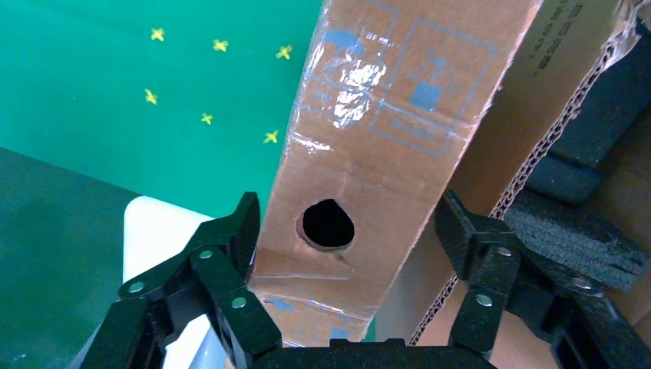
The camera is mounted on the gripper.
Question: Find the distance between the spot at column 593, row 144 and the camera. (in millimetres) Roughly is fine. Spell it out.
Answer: three hundred sixty millimetres

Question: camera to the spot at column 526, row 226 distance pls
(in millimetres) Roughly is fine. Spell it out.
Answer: three hundred thirteen millimetres

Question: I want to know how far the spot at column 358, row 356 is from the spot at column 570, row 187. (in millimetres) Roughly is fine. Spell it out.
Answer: three hundred ninety-seven millimetres

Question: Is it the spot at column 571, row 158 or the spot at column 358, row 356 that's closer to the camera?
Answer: the spot at column 358, row 356

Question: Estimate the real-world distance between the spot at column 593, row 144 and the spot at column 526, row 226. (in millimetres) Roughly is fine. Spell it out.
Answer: one hundred thirty-nine millimetres

